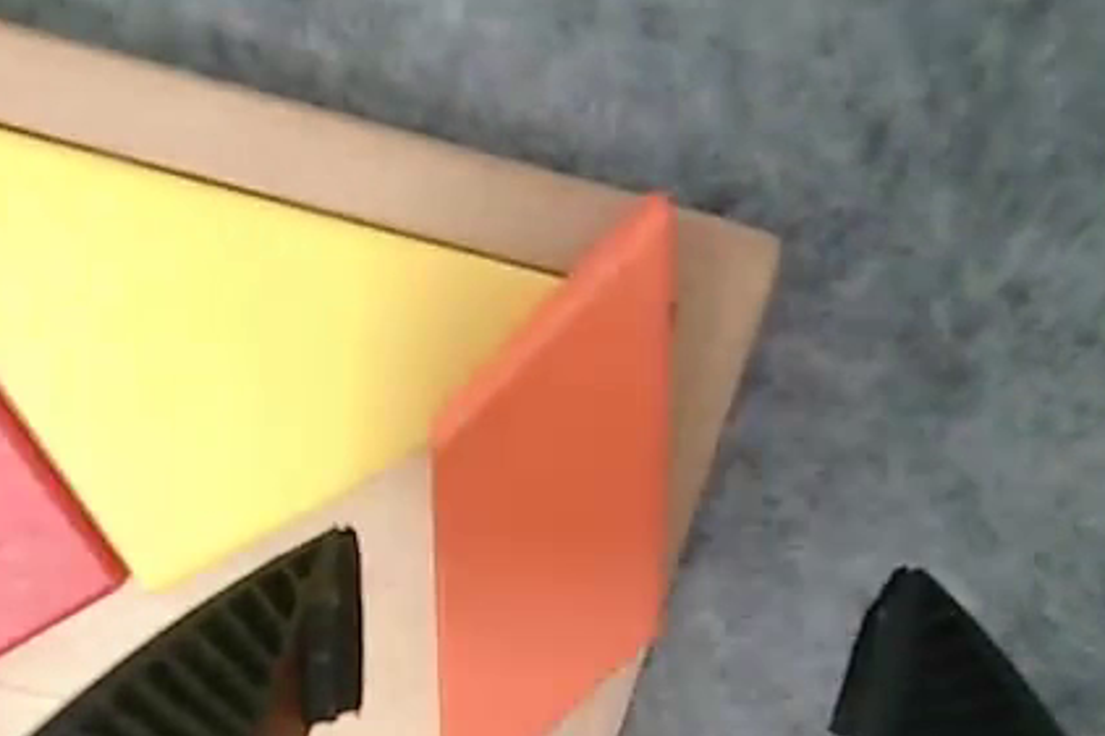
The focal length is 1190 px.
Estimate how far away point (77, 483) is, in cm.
13.9
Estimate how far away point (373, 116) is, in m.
0.14
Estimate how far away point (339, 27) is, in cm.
13.4
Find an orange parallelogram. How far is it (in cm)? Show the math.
Location: (559, 504)
Endpoints: (436, 502), (666, 508)
Apparent size = √((666 - 436)² + (508 - 502)²) = 230 px
True size ≈ 2.2 cm
Distance = focal length · true size / apparent size = 1190 · 2.2 / 230 = 11.4 cm
